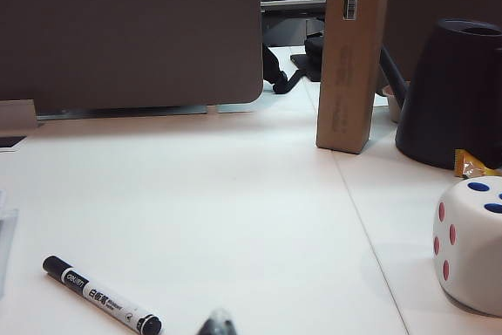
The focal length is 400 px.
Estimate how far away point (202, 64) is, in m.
0.702
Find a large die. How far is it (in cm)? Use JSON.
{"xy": [481, 218], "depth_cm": 27.2}
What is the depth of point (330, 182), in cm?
49.0
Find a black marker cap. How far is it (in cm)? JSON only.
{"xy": [53, 264], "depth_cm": 34.8}
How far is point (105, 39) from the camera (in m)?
0.681
